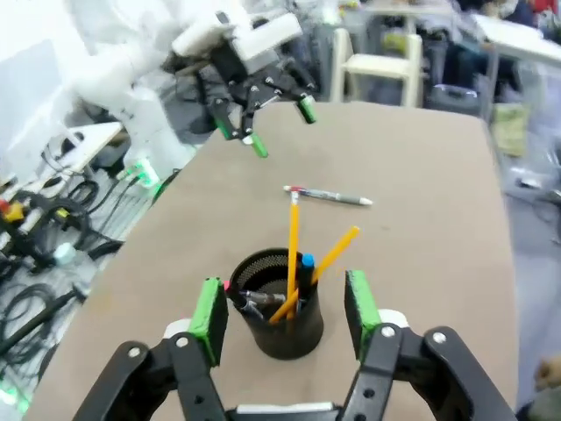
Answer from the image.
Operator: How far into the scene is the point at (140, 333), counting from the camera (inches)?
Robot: Roughly 14.7 inches.
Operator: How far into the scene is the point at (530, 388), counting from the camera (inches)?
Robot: Roughly 31.8 inches.
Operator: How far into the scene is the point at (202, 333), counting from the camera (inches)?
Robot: Roughly 4.3 inches.
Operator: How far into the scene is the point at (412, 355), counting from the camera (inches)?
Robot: Roughly 3.7 inches.
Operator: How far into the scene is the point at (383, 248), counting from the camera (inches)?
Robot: Roughly 15.8 inches.
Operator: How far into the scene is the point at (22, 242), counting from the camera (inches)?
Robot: Roughly 23.3 inches.
